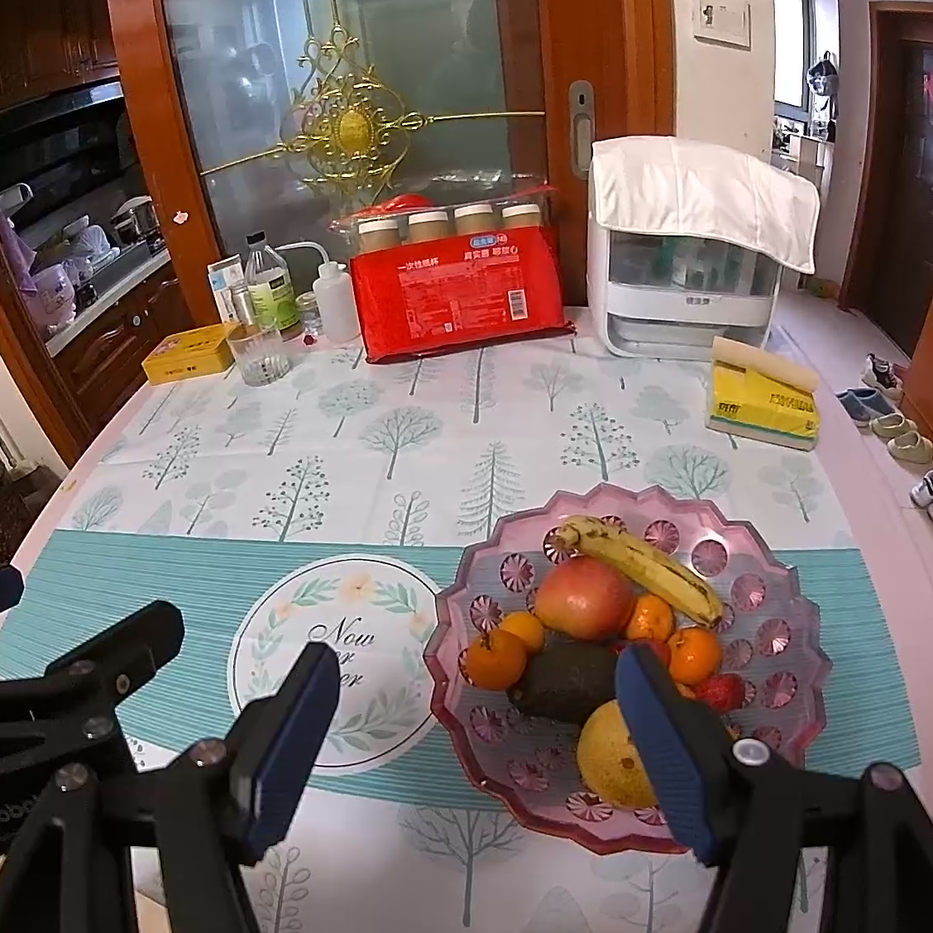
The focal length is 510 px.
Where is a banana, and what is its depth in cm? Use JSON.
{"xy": [588, 535], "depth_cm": 34.9}
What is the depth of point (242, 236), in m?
0.74
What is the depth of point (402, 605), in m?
0.42
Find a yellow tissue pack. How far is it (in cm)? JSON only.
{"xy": [748, 404], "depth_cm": 49.2}
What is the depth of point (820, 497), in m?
0.45
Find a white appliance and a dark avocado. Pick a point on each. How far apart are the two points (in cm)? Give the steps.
White appliance: pixel (693, 236), depth ≈ 51.7 cm
Dark avocado: pixel (565, 681), depth ≈ 30.8 cm
Difference in the image plane ≈ 49.9 cm
Depth difference = 51.7 − 30.8 = 20.9 cm
Total distance = √(difference in the image plane² + depth difference²) = √(49.9² + 20.9²) = 54.1 cm
